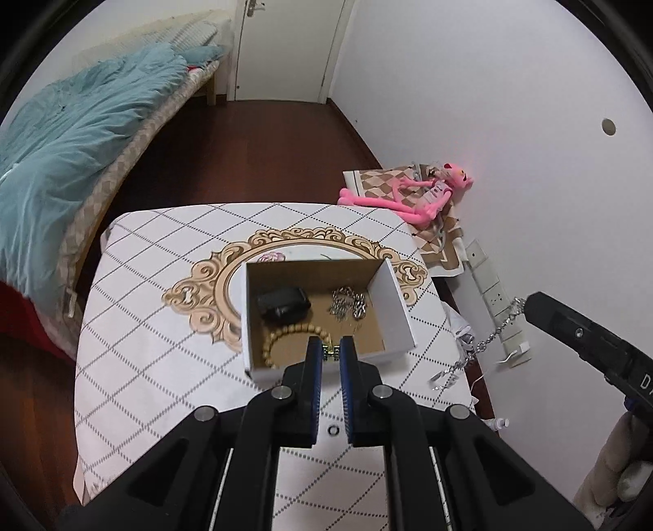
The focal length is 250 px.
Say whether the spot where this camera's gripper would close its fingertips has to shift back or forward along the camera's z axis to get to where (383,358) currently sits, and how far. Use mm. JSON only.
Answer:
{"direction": "forward", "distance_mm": 140}

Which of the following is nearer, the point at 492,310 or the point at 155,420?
the point at 155,420

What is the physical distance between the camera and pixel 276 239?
385 millimetres

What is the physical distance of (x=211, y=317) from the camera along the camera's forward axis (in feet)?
0.96

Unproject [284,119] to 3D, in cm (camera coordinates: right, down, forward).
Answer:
(-33.7, -121.0, 162.3)

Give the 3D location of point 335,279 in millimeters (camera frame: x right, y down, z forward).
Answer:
(9, 2, 332)

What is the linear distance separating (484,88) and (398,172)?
0.51 m

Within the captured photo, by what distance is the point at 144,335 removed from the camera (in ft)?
0.83

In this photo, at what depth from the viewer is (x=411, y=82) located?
2.934ft

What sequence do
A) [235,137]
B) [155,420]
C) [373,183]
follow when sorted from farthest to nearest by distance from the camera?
[235,137], [373,183], [155,420]

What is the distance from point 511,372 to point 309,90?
99.15 inches

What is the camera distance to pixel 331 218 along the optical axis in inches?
17.26

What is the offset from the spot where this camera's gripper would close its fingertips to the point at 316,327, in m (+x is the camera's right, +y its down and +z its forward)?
(-0.016, 0.028, 0.182)

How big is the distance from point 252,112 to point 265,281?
1.96 metres

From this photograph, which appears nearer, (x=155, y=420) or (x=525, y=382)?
(x=155, y=420)

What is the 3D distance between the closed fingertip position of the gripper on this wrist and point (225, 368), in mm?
195

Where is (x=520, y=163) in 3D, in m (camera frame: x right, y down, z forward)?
(0.566, -0.338, 0.516)

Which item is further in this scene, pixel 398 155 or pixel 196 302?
pixel 398 155

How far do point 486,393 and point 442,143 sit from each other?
96.4 cm

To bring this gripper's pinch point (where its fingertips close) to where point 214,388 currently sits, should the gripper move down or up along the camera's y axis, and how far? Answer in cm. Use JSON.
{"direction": "down", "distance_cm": 9.3}

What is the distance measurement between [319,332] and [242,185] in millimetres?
1023

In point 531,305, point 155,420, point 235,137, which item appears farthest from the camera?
point 235,137

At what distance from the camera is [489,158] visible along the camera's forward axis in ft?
2.05

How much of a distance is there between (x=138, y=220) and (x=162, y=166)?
1065 millimetres

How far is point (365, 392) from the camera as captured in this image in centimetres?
8.0

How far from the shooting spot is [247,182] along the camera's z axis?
1117 mm

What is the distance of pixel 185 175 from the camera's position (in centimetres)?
105.7
